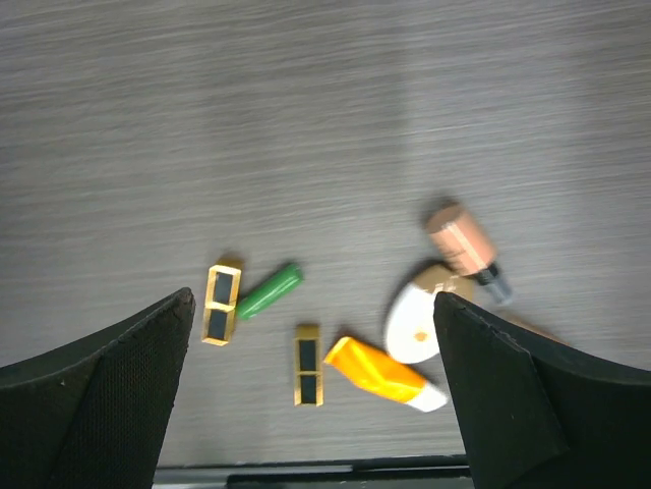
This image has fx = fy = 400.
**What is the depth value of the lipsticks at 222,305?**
Roughly 13.6 inches.

